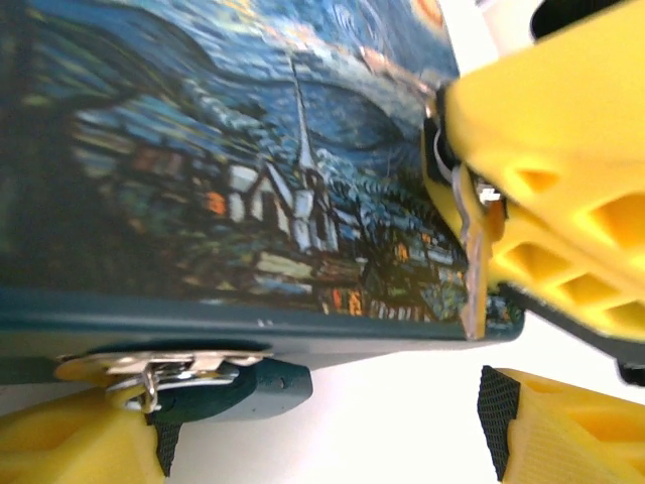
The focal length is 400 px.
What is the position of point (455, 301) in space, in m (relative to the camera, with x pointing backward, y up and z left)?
(-0.082, -0.013, -0.027)

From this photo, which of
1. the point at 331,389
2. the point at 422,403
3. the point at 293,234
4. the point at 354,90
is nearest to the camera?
the point at 293,234

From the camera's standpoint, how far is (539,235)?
6.9 centimetres

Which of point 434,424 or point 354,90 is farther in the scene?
point 434,424

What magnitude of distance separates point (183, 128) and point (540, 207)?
0.182 ft

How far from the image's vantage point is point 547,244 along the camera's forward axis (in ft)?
0.229

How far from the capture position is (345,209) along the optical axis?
69 mm

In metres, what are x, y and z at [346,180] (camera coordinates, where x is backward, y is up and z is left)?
(-0.072, 0.011, -0.004)

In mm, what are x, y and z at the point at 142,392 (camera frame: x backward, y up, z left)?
(-72, -28, 33)

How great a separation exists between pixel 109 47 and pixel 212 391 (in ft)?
0.208

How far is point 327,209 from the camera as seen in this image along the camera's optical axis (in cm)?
6.7

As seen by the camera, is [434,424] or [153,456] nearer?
[153,456]

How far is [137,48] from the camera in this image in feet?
0.183

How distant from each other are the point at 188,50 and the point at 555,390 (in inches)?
3.55

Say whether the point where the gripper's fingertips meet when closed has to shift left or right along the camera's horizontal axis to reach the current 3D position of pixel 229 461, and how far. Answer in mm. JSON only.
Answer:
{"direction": "left", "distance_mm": 28}

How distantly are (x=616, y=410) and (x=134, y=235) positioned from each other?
0.276ft

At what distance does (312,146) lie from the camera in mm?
69

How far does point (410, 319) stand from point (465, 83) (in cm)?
4.2

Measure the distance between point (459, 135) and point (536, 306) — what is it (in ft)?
0.154

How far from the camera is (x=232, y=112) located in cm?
6.1

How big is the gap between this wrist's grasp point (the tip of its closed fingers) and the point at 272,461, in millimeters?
44

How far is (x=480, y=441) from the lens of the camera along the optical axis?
0.197 meters

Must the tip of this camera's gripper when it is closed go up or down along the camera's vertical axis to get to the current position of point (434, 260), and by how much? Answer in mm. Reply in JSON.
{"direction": "up", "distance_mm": 30}

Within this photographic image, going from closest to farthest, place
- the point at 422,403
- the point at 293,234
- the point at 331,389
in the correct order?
the point at 293,234
the point at 331,389
the point at 422,403

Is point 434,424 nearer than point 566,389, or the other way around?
point 566,389

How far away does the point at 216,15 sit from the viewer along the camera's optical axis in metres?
0.067

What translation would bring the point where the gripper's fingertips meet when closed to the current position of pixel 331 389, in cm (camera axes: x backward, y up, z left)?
(-5.0, -2.0, -0.1)
